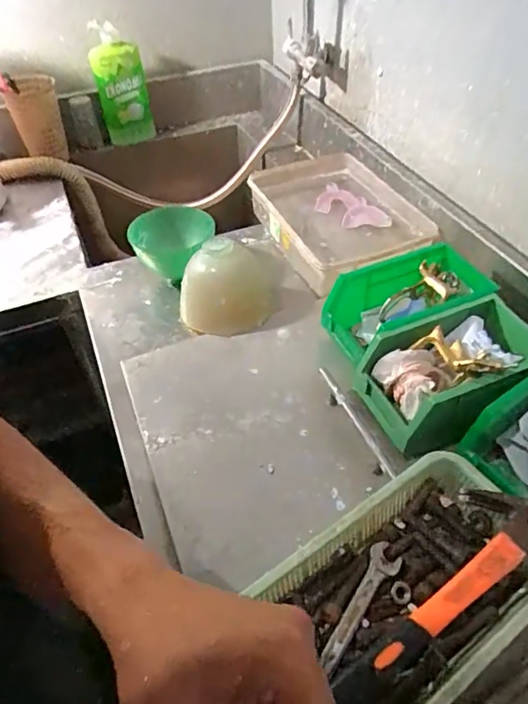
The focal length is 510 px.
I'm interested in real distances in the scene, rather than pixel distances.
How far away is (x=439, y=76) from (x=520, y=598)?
0.608 metres

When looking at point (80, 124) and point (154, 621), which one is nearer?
point (154, 621)

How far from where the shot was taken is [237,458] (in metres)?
0.527

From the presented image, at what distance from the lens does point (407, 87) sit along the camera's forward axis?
0.713 metres

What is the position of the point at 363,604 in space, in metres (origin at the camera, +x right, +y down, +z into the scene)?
(0.079, 0.199, 0.401)

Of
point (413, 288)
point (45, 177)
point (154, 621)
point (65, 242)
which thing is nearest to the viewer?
point (154, 621)

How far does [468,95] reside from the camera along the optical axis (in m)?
0.610

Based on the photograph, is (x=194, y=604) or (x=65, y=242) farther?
(x=65, y=242)

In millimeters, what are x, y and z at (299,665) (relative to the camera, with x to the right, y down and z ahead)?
(16, 137, 222)

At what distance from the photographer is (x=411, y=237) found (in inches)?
27.37

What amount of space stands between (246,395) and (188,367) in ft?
0.275

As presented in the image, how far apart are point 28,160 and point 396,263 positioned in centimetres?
78.0

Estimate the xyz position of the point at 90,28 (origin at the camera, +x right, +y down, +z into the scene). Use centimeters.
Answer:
(-32.5, -60.6, 95.3)

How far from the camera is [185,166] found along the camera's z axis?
43.62 inches

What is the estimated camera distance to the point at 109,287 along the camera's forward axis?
0.757m

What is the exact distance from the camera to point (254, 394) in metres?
0.571

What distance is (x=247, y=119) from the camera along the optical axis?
1.143 m

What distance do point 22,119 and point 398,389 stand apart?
2.895 ft

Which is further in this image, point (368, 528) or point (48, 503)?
point (368, 528)

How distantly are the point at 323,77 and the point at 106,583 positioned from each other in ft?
2.883

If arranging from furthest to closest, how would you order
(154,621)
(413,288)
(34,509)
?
(413,288)
(34,509)
(154,621)

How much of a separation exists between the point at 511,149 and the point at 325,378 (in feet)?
1.097

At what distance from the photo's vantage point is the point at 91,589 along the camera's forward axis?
0.255m
